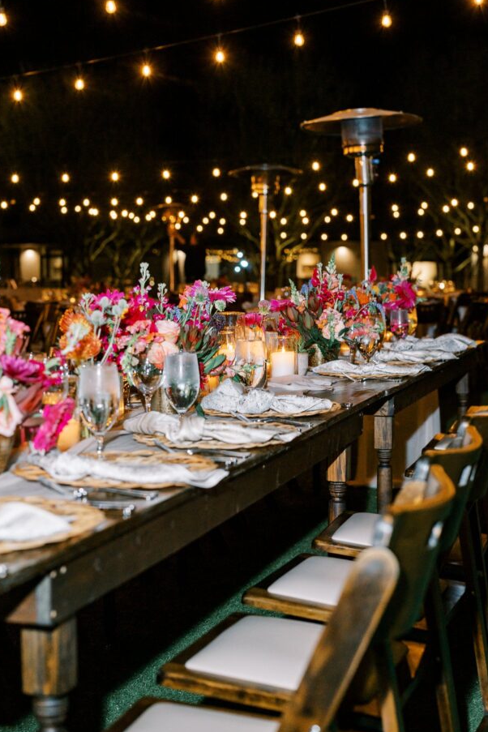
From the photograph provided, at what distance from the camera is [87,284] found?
44.2 ft

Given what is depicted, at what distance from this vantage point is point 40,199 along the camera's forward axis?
22.1m

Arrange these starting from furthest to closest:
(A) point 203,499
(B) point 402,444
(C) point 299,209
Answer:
(C) point 299,209 → (B) point 402,444 → (A) point 203,499

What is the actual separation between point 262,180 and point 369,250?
243 centimetres

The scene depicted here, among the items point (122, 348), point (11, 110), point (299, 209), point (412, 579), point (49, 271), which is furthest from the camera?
point (49, 271)

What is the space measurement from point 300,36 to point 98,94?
1286cm

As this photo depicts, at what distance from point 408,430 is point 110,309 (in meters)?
3.09

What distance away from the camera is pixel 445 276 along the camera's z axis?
2984 cm

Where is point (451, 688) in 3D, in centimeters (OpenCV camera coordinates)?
(44, 69, 185)

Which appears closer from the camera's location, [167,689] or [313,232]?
[167,689]

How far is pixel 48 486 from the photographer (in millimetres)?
1665

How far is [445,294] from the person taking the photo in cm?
1580

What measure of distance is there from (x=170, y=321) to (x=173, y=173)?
22.6 m

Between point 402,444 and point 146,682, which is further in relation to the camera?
point 402,444

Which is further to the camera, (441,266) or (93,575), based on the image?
(441,266)

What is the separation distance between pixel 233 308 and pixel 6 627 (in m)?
10.00

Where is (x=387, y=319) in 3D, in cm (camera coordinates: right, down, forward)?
(82, -26, 491)

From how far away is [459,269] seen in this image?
28.3 m

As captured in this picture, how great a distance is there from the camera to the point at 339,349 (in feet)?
13.0

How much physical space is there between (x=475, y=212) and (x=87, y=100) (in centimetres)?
1335

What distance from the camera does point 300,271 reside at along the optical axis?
3919 centimetres

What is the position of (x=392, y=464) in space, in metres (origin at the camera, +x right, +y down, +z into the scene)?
(0.86, 0.56, 4.97)

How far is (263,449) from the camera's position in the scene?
200 cm
